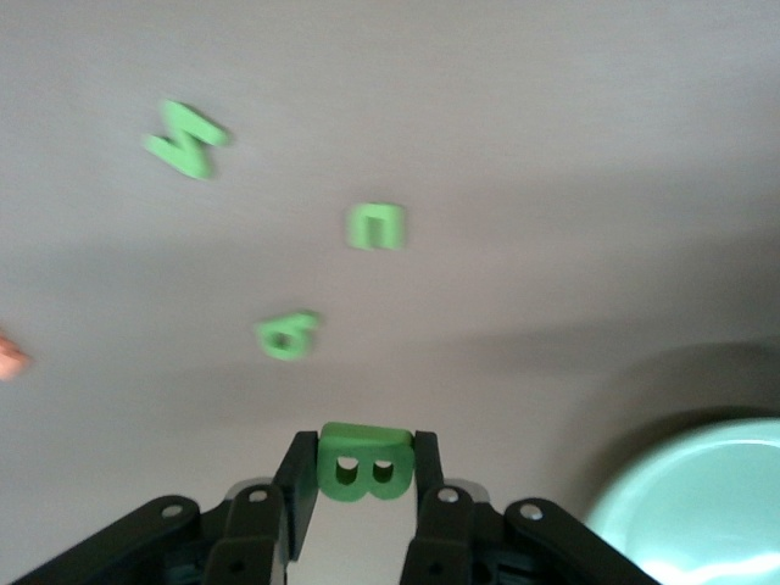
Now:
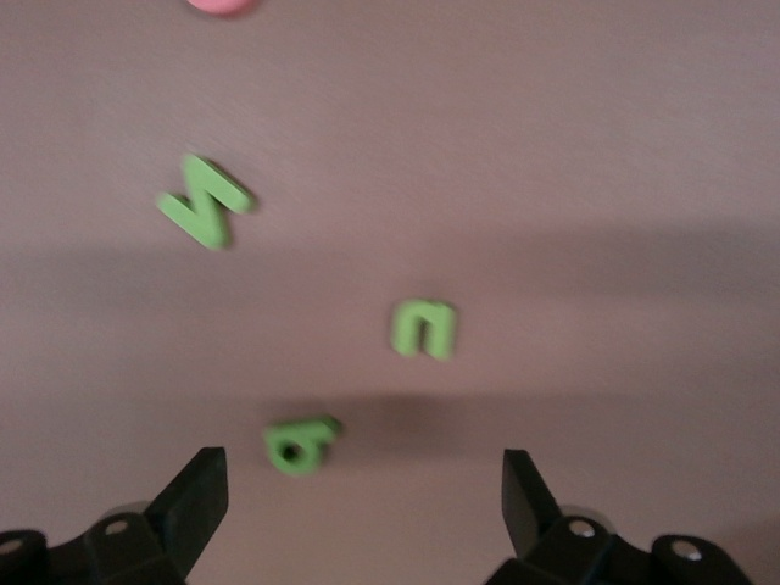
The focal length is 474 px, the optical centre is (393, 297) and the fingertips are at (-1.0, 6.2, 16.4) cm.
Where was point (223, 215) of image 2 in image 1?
[202, 149]
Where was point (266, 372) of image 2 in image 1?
[252, 278]
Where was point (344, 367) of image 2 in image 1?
[315, 266]
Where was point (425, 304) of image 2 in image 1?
[376, 206]
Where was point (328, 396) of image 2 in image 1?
[304, 292]
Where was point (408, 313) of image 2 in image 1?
[361, 215]
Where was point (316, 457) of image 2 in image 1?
[302, 343]
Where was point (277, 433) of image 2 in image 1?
[267, 327]
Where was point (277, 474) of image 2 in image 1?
[272, 361]
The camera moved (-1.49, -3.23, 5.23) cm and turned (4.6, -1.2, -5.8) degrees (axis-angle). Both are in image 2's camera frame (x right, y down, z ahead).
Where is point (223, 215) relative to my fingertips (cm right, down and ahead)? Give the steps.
Match in image 1: (202, 149)
Lens distortion: small
With the camera's turn undone = (202, 149) rotated by (-4.6, 1.2, 5.8) degrees = (231, 173)
Shift in y = 173 - 215 = -42 px
Pixels from centre = 173 - 297 = -124 px
Depth = (focal length * move down - pixels from centre * move ahead) / shift = (474 * (-3.23) - (-124) * 5.23) / (-42) = (-1531.02 - (-648.52)) / (-42) = -882.5 / (-42) = 21.0 cm
Right of the camera = (x - centre x) * depth / focal length = (223 - 393) * 21.0 / 474 = -7.5 cm
Down from the camera = (y - centre y) * depth / focal length = (215 - 297) * 21.0 / 474 = -3.6 cm
Offset = (right, down, depth) - fingertips = (-7.5, -3.6, 21.0) - (-1.0, 6.2, 16.4) = (-6.5, -9.8, 4.6) cm
Between the fingers? no
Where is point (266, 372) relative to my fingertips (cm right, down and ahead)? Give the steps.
Match in image 1: (252, 278)
Lens distortion: small
With the camera's turn undone = (252, 278) rotated by (-4.6, 1.2, 5.8) degrees = (264, 302)
Shift in y = 302 - 372 = -70 px
Pixels from centre = 302 - 297 = 5 px
Depth = (focal length * move down - pixels from centre * move ahead) / shift = (474 * (-3.23) - 5 * 5.23) / (-70) = (-1531.02 - 26.15) / (-70) = -1557.17 / (-70) = 22.2 cm
Right of the camera = (x - centre x) * depth / focal length = (266 - 393) * 22.2 / 474 = -5.9 cm
Down from the camera = (y - centre y) * depth / focal length = (372 - 297) * 22.2 / 474 = 3.5 cm
Offset = (right, down, depth) - fingertips = (-5.9, 3.5, 22.2) - (-1.0, 6.2, 16.4) = (-4.9, -2.7, 5.8) cm
Between the fingers? no
